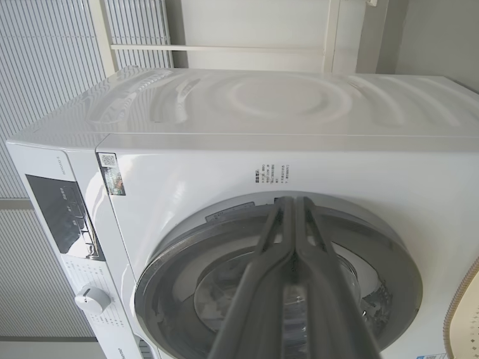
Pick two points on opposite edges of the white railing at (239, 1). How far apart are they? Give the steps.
Real span ≈ 87.4 cm
Edges: (89, 1), (376, 1)
Span in pixels = 376 - 89 = 287 px
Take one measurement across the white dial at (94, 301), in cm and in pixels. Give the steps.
Real span ≈ 5.2 cm
Edges: (80, 291), (104, 309)
Span in pixels = sqrt((104 - 80)^2 + (309 - 291)^2) = 30 px
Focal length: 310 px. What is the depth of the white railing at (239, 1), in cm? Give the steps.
Depth = focal length * real span / span in pixels = 310 * 87.4 / 287 = 94.4 cm
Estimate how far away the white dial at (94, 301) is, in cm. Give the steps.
Depth = focal length * real span / span in pixels = 310 * 5.2 / 30 = 53.7 cm
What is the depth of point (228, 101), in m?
0.531
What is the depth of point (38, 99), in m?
1.143
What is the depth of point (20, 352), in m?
1.813
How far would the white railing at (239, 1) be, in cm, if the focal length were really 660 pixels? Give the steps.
Depth = focal length * real span / span in pixels = 660 * 87.4 / 287 = 201.0 cm
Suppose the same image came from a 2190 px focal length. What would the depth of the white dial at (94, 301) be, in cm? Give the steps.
Depth = focal length * real span / span in pixels = 2190 * 5.2 / 30 = 379.6 cm
